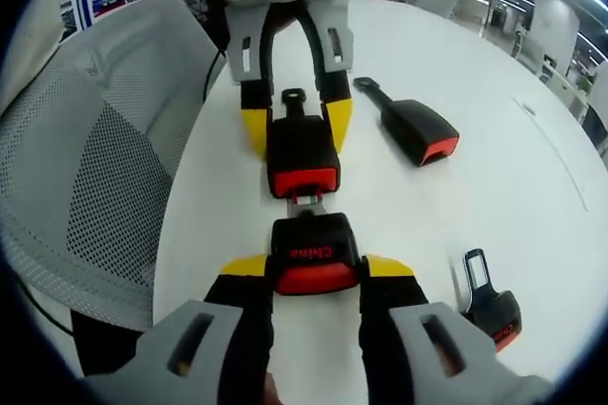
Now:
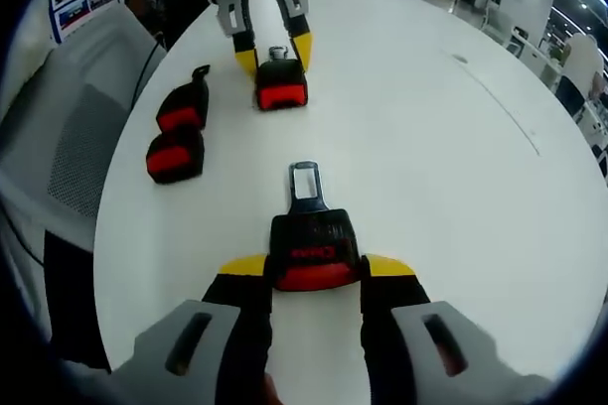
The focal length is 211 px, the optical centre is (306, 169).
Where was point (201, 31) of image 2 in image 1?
hidden
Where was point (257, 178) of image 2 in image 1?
[415, 261]
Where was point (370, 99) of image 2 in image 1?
[481, 165]
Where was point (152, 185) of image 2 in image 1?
hidden
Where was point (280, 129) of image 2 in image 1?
[423, 199]
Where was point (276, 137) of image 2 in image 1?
[422, 210]
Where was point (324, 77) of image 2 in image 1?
hidden
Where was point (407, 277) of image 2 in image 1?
on the gripper
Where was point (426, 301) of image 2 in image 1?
on the gripper
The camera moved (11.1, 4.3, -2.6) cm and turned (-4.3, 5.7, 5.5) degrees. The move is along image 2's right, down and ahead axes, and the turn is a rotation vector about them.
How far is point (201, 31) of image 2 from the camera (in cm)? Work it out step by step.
Same point in image 1: hidden, so can't triangulate
Depth ~ 40.1 cm
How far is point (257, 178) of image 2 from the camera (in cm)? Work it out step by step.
Same point in image 1: (415, 261)
Lens distortion: too large to triangulate
Depth ~ 16.7 cm
